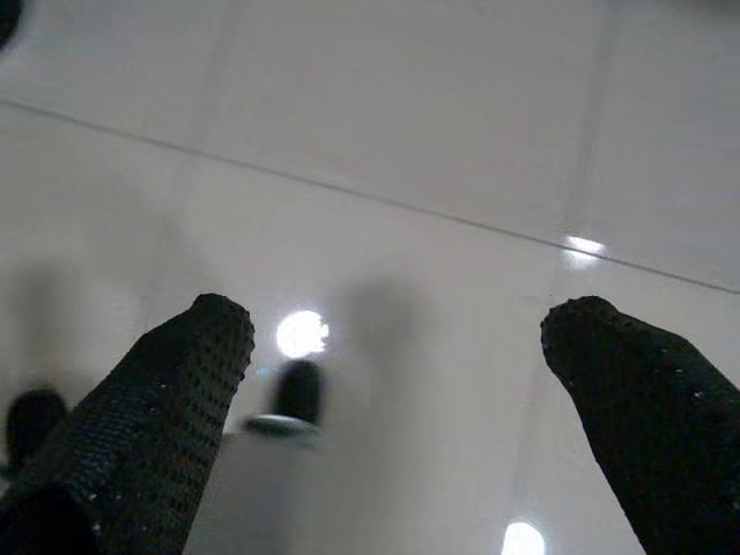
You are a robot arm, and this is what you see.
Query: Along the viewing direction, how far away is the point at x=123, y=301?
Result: 58.2cm
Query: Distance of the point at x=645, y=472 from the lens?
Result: 7.0cm
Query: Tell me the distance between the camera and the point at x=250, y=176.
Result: 59.6cm
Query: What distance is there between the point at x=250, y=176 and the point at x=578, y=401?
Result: 56.3cm
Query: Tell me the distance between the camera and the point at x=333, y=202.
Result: 60.5cm
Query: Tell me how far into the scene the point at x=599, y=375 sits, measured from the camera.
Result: 8.2cm
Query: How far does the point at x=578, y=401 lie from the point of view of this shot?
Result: 9.0cm
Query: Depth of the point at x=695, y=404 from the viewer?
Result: 6.3cm
